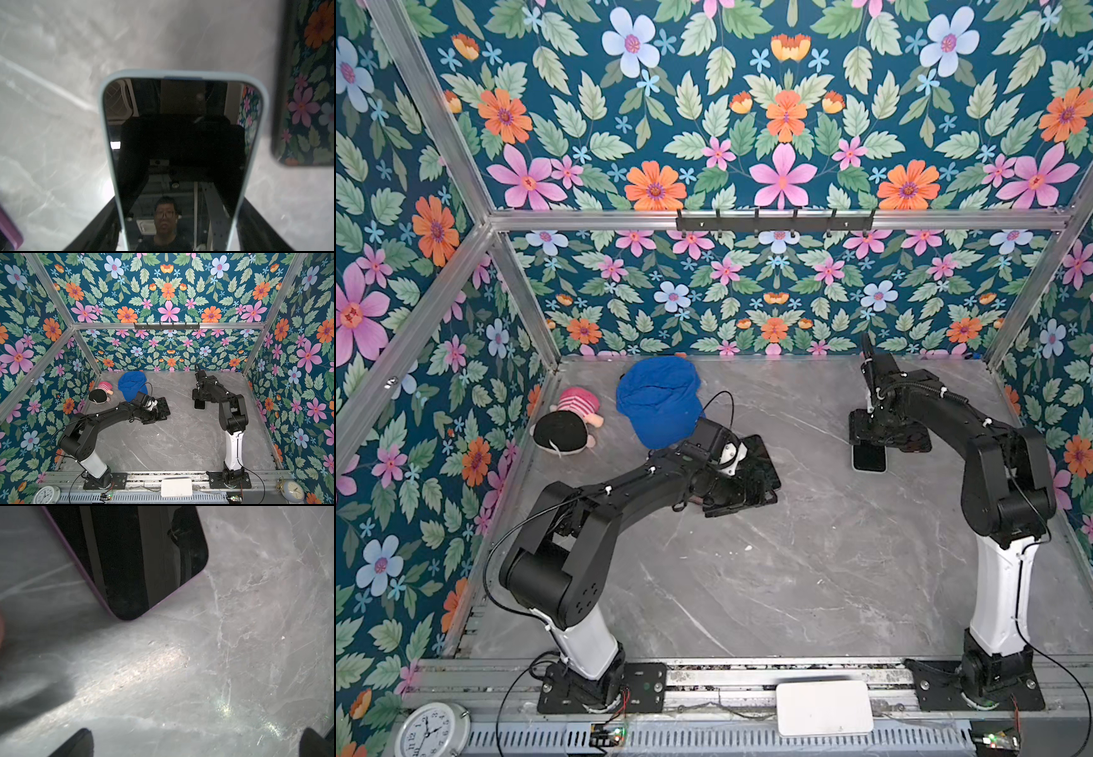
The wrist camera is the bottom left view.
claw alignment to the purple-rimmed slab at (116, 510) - left by 4 cm, up by 9 cm
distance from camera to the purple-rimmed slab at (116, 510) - 10 cm
